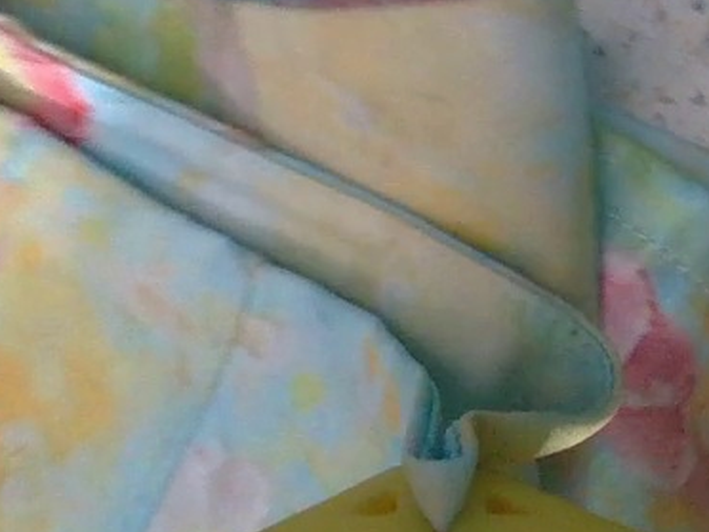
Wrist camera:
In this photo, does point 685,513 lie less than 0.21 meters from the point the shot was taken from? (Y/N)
Y
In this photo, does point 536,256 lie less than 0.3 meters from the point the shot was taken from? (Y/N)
Y
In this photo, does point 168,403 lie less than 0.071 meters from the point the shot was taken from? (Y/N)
N
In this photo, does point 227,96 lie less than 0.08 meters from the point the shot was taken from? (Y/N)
N
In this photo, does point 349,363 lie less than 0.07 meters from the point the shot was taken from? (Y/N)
N
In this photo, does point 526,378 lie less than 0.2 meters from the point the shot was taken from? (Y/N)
Y
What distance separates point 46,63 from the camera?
0.148 meters
